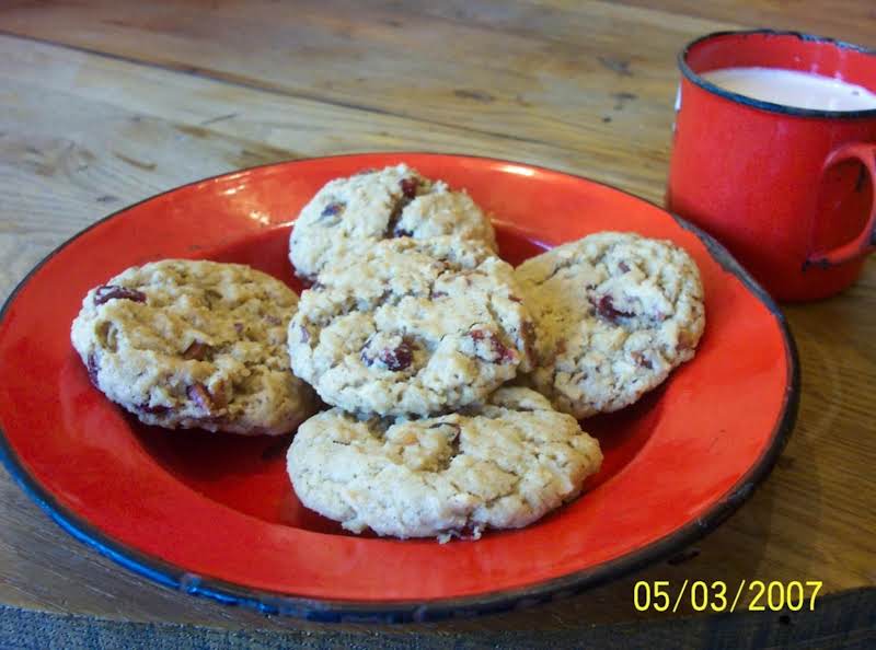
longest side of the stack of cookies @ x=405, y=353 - 18 centimeters.
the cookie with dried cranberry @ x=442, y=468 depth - 34 centimeters.
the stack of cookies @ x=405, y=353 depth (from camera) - 37 centimeters.
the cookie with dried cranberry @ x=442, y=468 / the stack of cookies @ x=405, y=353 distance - 4 centimeters.
